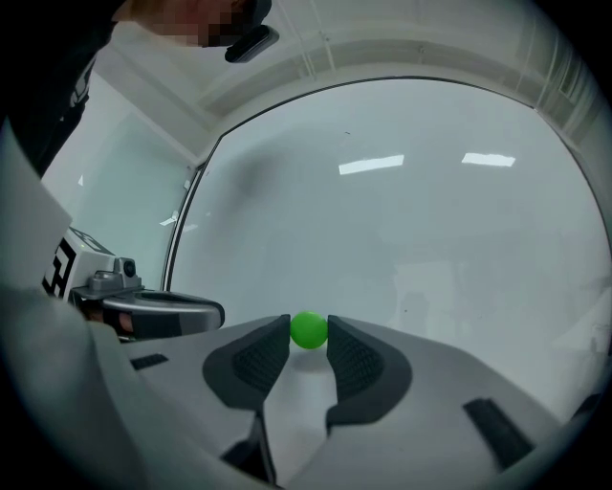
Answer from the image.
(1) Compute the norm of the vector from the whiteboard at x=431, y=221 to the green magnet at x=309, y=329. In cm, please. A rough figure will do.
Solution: 16
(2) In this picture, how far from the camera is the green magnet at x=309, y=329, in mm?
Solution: 97
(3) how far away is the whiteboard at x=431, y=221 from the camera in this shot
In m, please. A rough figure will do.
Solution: 0.12
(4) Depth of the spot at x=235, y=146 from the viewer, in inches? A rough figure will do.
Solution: 13
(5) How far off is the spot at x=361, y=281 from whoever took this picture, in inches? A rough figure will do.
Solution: 5
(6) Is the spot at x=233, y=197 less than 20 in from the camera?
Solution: Yes.
